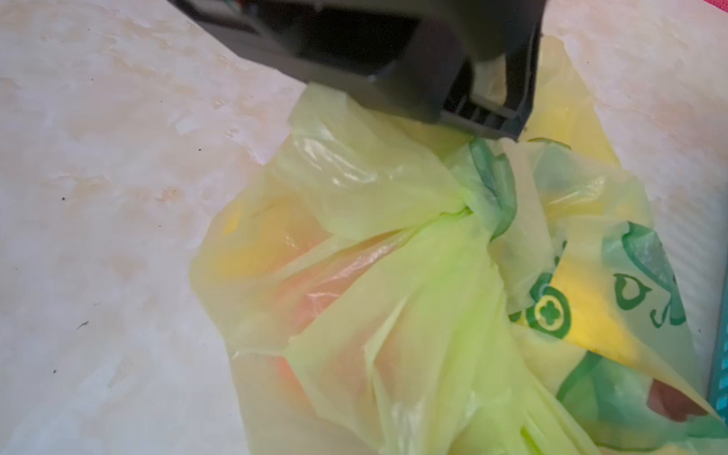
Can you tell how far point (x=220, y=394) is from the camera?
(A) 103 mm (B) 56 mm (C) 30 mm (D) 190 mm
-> D
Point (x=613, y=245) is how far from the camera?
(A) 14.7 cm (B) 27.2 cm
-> A
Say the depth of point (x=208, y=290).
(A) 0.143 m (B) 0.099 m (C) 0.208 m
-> C
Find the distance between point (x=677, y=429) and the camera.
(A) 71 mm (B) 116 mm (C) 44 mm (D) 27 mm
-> B
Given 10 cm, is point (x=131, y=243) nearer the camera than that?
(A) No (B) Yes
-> A
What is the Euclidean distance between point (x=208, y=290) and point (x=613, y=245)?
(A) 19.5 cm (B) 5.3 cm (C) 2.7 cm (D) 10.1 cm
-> A
